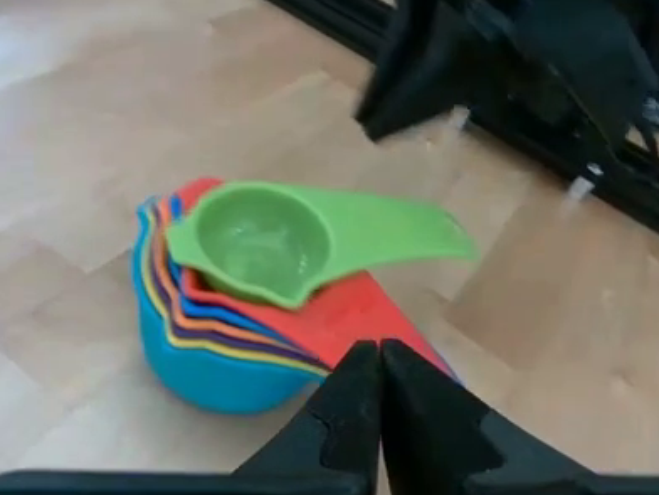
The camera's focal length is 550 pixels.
the green cup at (x=261, y=246) depth - 21.0 centimeters
far object the spot at pixel (x=258, y=214) vs the spot at pixel (x=241, y=31) - the spot at pixel (x=241, y=31)
depth reading for the spot at pixel (x=64, y=177) - 28.7 centimeters
true distance the spot at pixel (x=594, y=270) to the green cup at (x=261, y=246) - 24.8 centimeters
the spot at pixel (x=594, y=270) distance from lens - 35.7 centimeters
camera depth of the spot at pixel (x=4, y=364) - 21.2 centimeters
